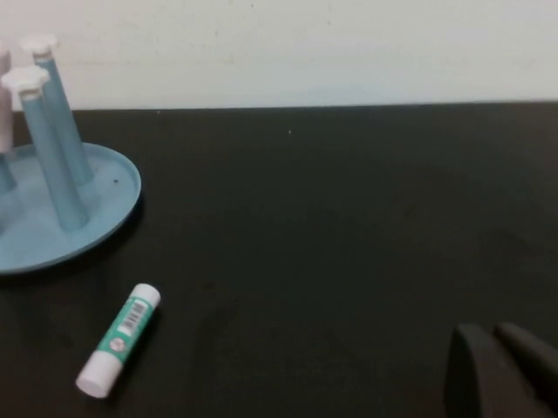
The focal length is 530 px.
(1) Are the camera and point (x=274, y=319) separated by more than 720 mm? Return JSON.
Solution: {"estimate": false}
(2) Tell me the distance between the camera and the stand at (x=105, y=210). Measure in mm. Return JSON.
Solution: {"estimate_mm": 433}
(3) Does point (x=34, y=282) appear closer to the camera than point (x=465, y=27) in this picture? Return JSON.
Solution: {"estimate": true}
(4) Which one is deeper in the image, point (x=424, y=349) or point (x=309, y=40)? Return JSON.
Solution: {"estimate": "point (x=309, y=40)"}
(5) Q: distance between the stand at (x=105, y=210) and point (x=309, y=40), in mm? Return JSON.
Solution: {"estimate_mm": 274}
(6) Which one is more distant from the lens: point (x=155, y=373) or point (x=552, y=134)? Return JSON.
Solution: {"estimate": "point (x=552, y=134)"}
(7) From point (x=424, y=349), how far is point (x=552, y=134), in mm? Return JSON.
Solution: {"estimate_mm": 320}
